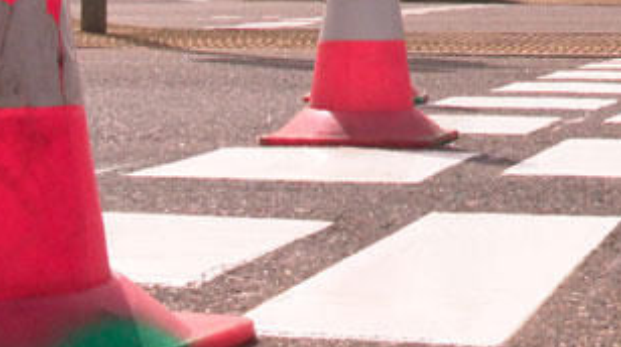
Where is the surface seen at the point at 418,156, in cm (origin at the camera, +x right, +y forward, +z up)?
(35, 604, 5)

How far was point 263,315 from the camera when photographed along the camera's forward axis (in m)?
3.39

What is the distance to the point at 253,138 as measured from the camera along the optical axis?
666cm

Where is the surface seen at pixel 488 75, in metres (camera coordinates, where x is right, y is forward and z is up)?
(0.94, 9.93, 0.52)

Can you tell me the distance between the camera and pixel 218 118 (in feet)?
24.3

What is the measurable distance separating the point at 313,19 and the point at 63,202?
15295 mm

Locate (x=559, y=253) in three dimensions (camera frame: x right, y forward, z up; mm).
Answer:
(544, 4103, -174)

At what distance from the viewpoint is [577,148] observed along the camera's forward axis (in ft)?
20.6

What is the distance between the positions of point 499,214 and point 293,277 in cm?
104

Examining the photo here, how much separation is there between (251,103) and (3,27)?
506cm

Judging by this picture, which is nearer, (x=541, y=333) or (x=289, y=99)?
(x=541, y=333)

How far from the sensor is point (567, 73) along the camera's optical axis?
10.1 m

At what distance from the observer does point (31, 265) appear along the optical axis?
294cm

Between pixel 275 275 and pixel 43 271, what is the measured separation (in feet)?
3.12

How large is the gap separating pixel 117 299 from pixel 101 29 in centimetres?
1080

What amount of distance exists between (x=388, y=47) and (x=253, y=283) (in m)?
2.91

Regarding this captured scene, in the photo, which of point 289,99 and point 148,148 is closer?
point 148,148

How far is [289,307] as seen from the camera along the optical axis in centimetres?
347

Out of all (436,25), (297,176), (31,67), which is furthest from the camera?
(436,25)

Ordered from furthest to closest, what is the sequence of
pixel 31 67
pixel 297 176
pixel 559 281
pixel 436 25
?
1. pixel 436 25
2. pixel 297 176
3. pixel 559 281
4. pixel 31 67

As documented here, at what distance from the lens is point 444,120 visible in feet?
24.2

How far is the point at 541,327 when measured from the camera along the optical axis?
10.9 ft

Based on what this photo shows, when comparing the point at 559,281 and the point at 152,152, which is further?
the point at 152,152
